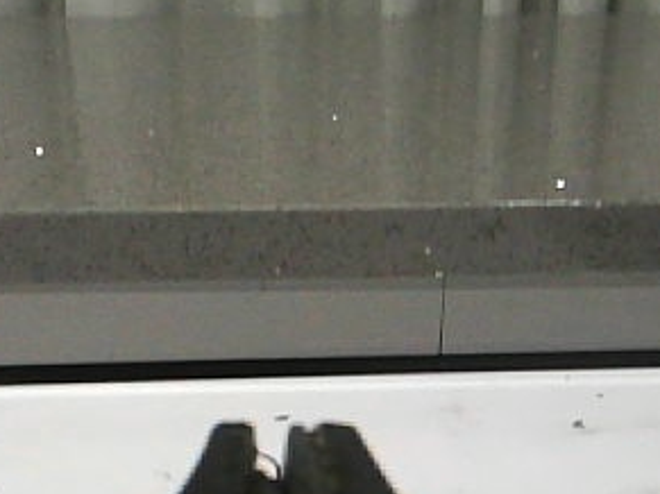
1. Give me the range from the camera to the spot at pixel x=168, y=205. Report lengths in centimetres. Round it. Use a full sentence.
The camera depth at the spot at pixel x=168, y=205 is 57 cm.
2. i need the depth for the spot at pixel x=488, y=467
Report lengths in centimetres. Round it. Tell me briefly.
The depth of the spot at pixel x=488, y=467 is 51 cm.
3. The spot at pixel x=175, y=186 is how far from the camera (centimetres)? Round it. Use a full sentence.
Measured from the camera, the spot at pixel x=175, y=186 is 59 cm away.
